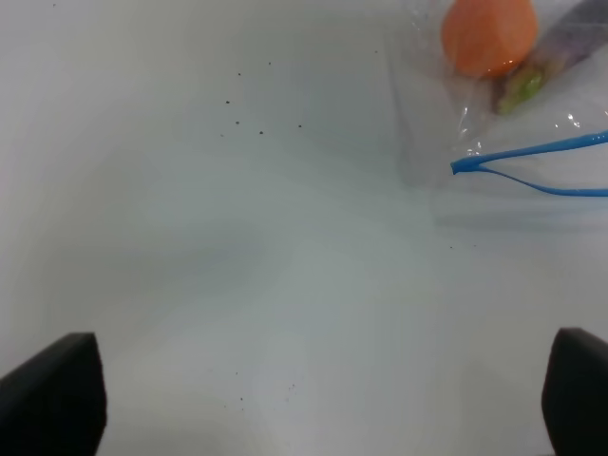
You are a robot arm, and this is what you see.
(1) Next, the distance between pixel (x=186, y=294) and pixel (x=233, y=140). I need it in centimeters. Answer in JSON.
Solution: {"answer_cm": 13.4}
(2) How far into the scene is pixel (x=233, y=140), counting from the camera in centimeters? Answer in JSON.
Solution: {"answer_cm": 47.6}
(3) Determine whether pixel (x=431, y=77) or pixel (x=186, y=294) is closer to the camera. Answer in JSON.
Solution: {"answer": "pixel (x=186, y=294)"}
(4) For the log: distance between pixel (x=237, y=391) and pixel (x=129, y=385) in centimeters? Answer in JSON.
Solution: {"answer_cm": 7.4}
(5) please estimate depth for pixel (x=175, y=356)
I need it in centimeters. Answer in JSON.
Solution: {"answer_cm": 40.5}
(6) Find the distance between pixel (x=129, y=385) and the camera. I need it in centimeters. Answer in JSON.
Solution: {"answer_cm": 39.5}
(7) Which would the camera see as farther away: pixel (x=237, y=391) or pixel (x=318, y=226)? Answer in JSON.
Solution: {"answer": "pixel (x=318, y=226)"}
